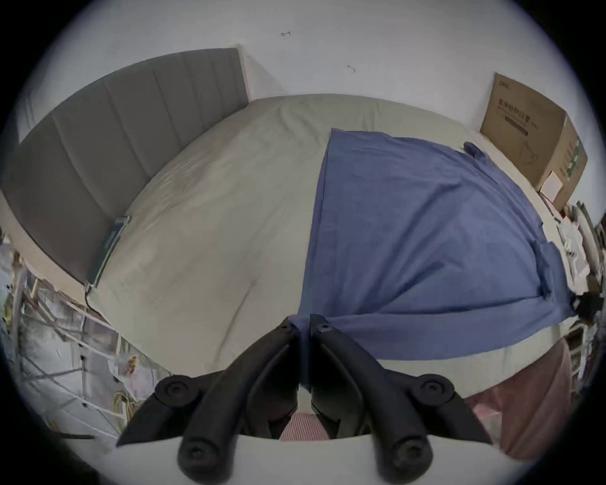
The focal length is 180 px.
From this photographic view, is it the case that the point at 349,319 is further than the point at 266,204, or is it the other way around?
the point at 266,204

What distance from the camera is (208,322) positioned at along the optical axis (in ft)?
0.50

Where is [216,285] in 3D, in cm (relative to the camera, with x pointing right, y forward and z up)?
(-9.2, 17.4, -4.5)

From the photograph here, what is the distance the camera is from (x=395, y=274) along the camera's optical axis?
166mm

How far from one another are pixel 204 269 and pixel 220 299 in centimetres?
4.4

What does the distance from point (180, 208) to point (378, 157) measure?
368mm

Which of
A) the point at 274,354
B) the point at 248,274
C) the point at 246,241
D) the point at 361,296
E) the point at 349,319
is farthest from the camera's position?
the point at 246,241

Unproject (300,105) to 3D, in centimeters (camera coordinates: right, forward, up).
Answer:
(-1.2, 57.8, 54.6)

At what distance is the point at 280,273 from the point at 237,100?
93.6cm

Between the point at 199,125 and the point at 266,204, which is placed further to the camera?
the point at 199,125

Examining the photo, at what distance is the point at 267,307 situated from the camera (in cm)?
16.0

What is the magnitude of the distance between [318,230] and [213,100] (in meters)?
0.74

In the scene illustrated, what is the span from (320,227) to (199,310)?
164 mm

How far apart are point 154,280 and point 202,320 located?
101 millimetres

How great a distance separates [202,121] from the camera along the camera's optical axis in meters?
0.49

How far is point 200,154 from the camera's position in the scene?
379mm

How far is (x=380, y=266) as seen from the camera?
0.17 metres

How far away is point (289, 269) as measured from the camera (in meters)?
0.18

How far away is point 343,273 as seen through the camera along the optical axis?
0.17 m

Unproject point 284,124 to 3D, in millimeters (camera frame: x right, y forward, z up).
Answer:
(-54, 432, 333)

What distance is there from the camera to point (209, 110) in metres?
0.51

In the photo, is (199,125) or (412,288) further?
(199,125)

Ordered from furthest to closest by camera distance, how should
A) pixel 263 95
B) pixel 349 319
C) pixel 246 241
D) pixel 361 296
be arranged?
1. pixel 263 95
2. pixel 246 241
3. pixel 361 296
4. pixel 349 319
